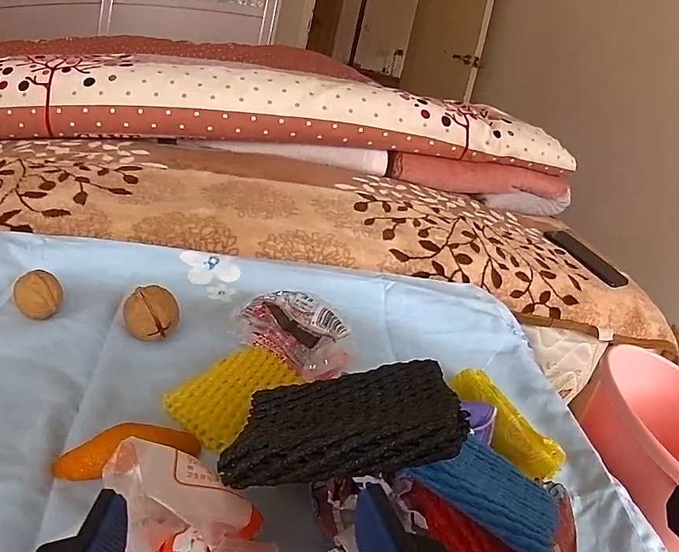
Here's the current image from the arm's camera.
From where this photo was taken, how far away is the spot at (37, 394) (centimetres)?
~22.3 cm.
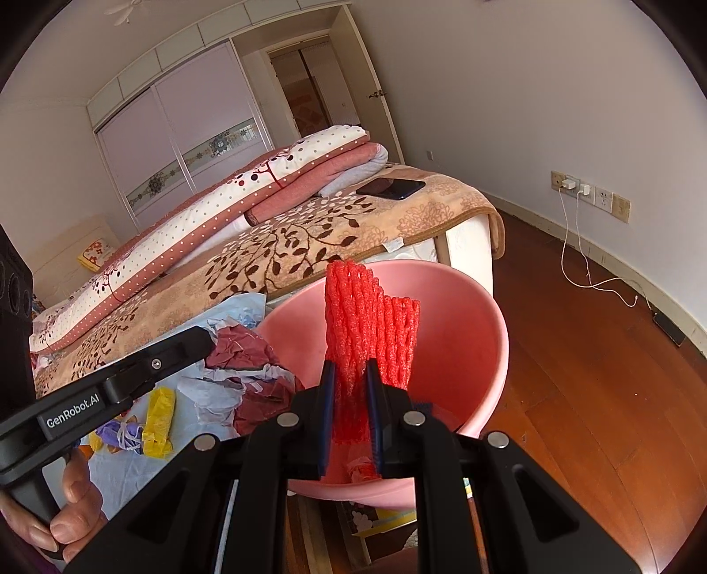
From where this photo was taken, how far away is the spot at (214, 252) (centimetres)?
~58.8 cm.
